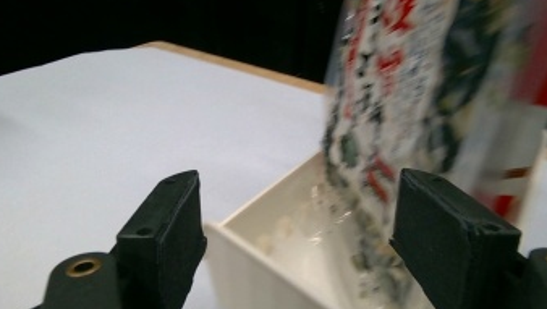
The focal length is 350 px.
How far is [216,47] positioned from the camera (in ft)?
5.539

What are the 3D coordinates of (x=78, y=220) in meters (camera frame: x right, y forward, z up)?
(-0.165, 0.292, -0.056)

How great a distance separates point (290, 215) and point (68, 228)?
18.3 cm

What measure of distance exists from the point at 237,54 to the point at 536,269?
178.6cm

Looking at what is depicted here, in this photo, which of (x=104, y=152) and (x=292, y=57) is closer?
(x=104, y=152)

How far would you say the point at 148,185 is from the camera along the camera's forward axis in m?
0.334

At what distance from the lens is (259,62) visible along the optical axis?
69.22 inches

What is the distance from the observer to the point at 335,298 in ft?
0.762

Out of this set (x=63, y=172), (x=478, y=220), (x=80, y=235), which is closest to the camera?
(x=478, y=220)

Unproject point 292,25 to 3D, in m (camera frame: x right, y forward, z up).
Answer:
(0.085, 1.650, 0.596)

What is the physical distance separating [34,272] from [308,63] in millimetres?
1717

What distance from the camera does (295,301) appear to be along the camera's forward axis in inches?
6.09

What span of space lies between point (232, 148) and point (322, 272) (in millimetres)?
188

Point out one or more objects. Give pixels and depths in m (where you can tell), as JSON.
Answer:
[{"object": "bag", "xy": [426, 97]}, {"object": "tray", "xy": [266, 267], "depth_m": 0.157}]

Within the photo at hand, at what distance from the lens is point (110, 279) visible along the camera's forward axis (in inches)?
2.36

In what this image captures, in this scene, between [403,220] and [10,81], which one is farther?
[10,81]

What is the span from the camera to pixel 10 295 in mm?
232

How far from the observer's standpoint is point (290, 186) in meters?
0.269
